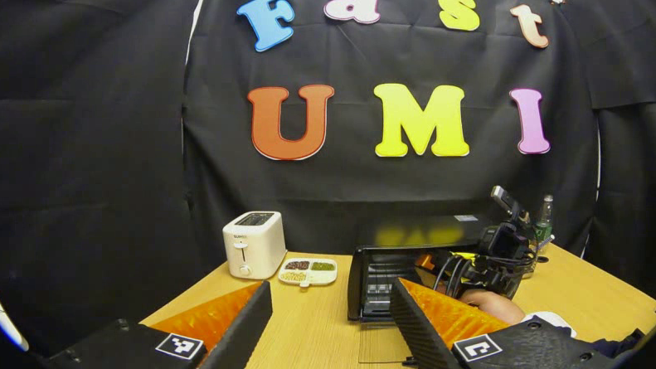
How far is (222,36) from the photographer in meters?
0.820

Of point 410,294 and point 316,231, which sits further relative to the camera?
point 316,231

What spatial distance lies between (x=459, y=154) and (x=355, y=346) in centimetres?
72.8

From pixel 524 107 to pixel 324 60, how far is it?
764mm

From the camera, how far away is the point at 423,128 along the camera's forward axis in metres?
0.815

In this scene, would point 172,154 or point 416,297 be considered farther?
point 172,154

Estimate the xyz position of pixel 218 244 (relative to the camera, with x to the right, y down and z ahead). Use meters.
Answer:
(-0.408, 0.256, 0.909)

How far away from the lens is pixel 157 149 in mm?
728

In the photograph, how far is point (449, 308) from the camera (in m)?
0.106

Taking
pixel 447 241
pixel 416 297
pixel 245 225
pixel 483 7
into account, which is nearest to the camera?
pixel 416 297

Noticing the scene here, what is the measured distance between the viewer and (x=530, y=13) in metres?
0.671

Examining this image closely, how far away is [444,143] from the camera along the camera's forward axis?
0.810 m

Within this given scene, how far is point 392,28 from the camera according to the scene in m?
0.795

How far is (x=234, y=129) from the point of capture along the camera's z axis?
85.3cm

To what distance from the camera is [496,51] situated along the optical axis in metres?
0.753

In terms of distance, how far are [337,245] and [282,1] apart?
1.081 metres

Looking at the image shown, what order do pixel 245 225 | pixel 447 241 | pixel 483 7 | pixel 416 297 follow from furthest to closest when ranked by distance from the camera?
pixel 483 7
pixel 245 225
pixel 447 241
pixel 416 297

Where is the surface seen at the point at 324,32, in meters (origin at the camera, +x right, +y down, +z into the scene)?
(-0.017, -0.623, 0.816)

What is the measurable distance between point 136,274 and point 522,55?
5.464 ft

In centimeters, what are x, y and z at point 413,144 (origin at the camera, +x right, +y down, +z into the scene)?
(27.9, -14.6, 82.4)

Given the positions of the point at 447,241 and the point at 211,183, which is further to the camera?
the point at 211,183

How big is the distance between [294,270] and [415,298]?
0.542 meters

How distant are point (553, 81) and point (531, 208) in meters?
0.596
